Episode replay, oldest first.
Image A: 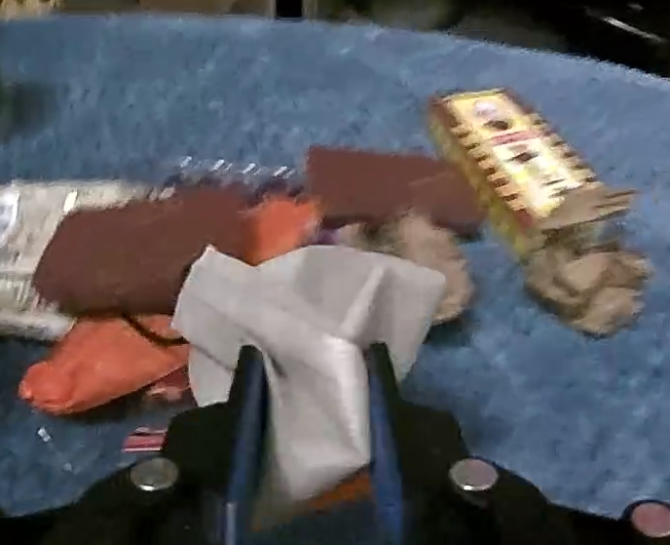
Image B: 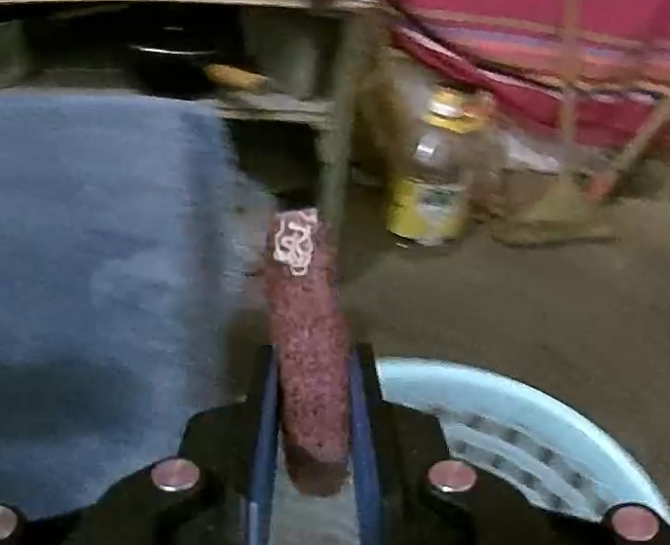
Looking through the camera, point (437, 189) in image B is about 113.3 centimeters away.
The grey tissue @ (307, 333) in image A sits 11.1 centimeters from the camera.
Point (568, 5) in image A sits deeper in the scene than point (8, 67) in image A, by 32.7 centimeters.
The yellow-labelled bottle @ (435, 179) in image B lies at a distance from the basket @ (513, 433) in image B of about 86.3 centimeters.
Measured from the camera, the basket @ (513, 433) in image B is 32.6 centimeters away.
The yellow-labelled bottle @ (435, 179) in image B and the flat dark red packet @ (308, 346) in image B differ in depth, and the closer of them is the flat dark red packet.
